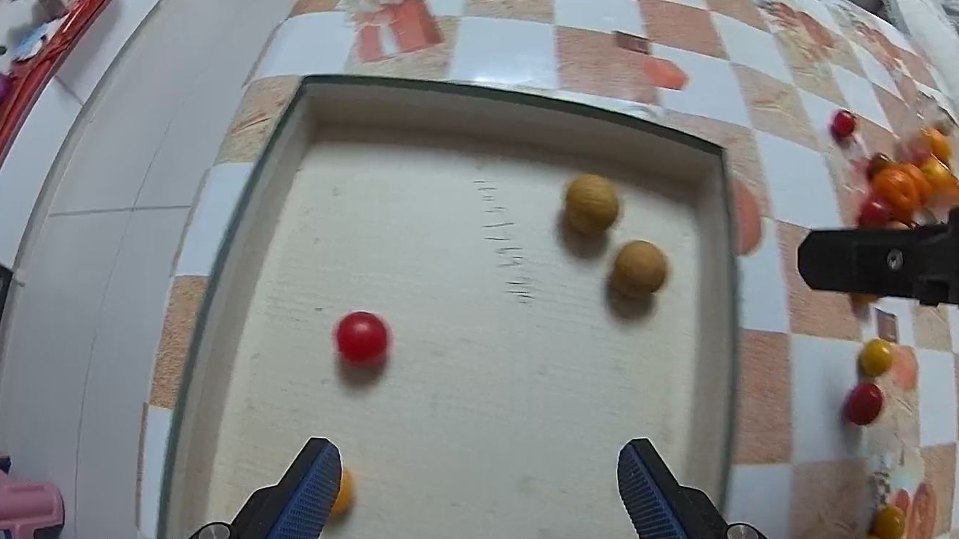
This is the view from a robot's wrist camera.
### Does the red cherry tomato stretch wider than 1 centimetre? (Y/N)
Y

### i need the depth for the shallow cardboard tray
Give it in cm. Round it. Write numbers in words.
seventeen centimetres

